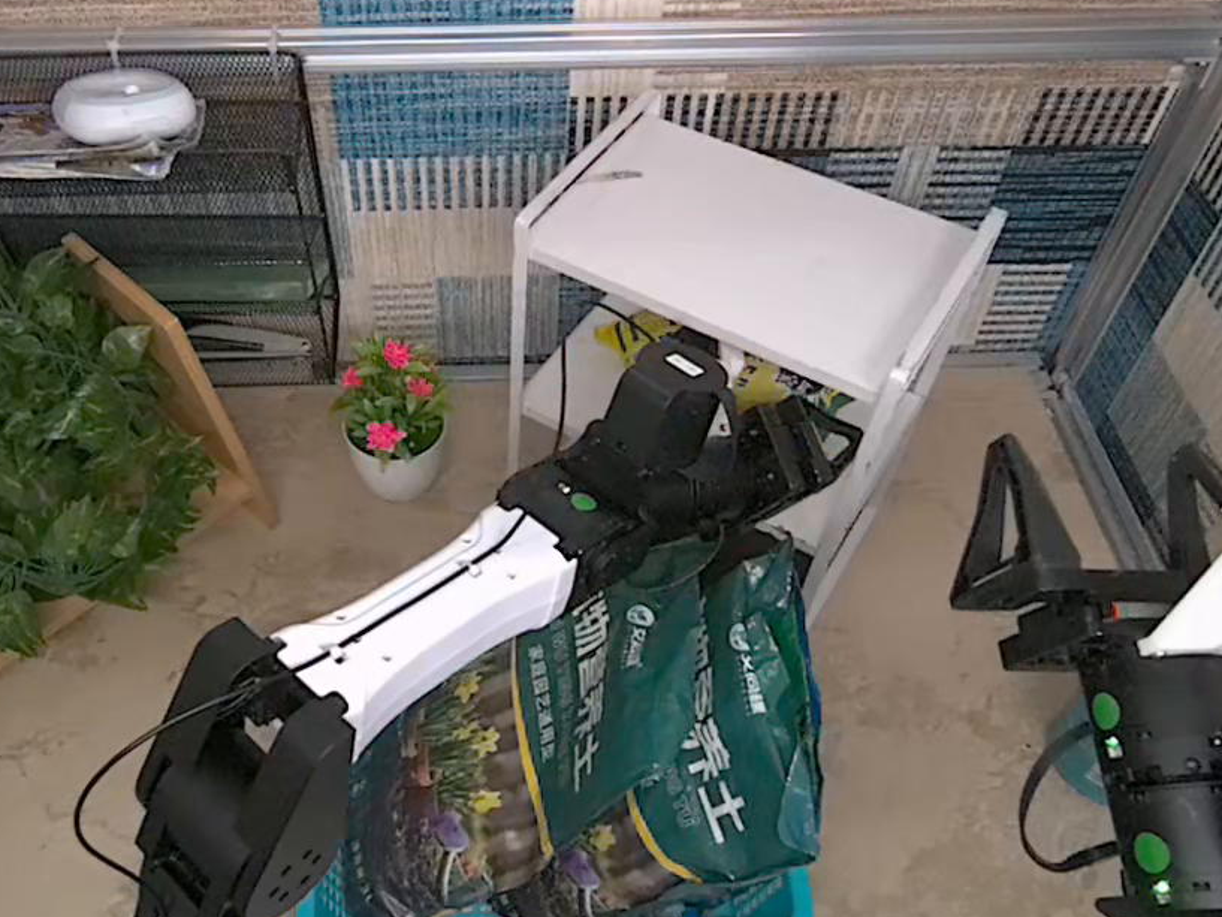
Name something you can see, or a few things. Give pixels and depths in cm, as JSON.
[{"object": "green leafy plant", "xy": [26, 443], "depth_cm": 86.2}, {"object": "magazine on black shelf", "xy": [12, 142], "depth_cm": 90.6}, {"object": "black wire shelf", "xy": [175, 169], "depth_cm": 85.0}, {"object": "white round device", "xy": [102, 103], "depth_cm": 90.2}, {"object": "teal round canister", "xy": [1077, 723], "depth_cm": 49.1}, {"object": "wooden plant stand", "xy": [234, 473], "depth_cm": 102.5}]
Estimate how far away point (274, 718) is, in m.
0.574
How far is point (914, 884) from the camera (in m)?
0.881
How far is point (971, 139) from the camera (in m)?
1.067
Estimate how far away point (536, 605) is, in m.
0.638
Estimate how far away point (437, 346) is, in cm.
124.5
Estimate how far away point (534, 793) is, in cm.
75.6
